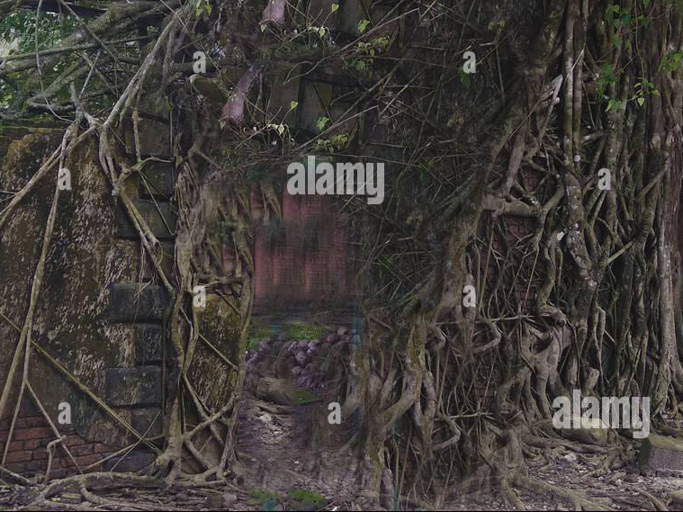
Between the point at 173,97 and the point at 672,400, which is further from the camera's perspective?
the point at 672,400

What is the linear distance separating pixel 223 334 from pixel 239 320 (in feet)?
0.52

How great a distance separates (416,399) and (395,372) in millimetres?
223

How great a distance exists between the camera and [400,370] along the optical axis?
5.49m

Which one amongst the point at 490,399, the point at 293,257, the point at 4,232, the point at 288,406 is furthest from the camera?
the point at 293,257

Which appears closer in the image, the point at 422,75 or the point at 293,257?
the point at 422,75

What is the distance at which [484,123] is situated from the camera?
6.03 meters

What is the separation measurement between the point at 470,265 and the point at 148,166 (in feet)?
7.84

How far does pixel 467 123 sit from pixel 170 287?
252 centimetres

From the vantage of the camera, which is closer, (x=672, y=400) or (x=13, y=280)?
(x=13, y=280)

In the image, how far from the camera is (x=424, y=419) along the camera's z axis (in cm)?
543

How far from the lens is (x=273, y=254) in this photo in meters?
11.5

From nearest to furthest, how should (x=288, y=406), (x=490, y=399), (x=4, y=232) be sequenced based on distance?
1. (x=4, y=232)
2. (x=490, y=399)
3. (x=288, y=406)

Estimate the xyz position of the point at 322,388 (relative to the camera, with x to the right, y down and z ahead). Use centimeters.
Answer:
(-20, 138, 842)

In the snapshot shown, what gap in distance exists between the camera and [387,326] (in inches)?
223

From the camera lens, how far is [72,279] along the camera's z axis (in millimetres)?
5045

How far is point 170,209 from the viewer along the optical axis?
5.37 meters

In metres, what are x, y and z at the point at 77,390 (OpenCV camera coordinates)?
(-1.65, 0.84, 5.04)

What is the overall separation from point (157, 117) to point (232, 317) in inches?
56.9

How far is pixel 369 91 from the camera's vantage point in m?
5.96

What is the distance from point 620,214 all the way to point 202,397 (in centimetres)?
356

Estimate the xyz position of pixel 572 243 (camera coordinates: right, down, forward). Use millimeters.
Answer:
(1768, -98, 6143)

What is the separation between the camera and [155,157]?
532cm
